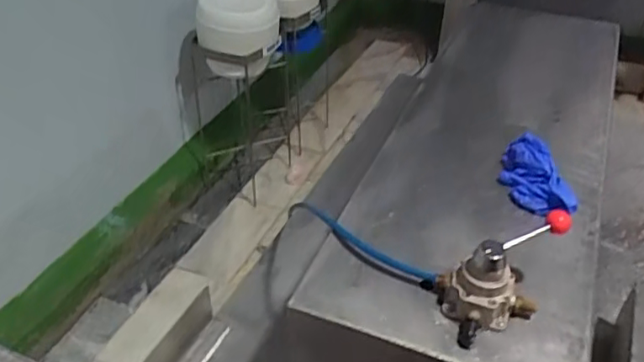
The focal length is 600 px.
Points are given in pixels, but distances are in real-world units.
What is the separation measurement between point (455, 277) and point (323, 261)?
6.34 inches

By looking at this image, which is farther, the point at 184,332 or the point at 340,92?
the point at 340,92

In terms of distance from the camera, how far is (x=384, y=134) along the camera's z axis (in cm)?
136.4

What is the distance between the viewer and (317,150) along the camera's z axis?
272.3 centimetres

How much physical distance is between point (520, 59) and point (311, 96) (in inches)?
69.97

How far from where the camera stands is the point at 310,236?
1.059 m

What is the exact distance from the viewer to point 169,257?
2.110 m

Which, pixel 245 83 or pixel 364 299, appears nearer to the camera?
pixel 364 299

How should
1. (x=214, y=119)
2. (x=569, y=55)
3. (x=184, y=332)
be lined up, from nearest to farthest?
(x=184, y=332) < (x=569, y=55) < (x=214, y=119)

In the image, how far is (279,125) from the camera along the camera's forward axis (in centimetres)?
271.0

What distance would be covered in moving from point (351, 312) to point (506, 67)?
71.1 cm

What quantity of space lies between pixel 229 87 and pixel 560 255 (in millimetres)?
1728

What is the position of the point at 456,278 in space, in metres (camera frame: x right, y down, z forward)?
(0.134, 0.097, 0.601)

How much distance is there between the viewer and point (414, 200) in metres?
0.763

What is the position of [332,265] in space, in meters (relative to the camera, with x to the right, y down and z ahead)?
(0.012, 0.097, 0.694)

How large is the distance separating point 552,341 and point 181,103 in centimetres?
176.3

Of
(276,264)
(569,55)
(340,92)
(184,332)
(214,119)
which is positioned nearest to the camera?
(184,332)

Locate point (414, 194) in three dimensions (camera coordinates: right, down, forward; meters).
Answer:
(0.118, 0.017, 0.772)

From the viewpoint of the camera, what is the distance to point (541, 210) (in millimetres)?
746

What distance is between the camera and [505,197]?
2.550 feet

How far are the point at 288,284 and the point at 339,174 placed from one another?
30.4 centimetres

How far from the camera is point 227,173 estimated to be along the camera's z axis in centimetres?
250.3

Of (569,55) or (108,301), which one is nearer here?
(569,55)
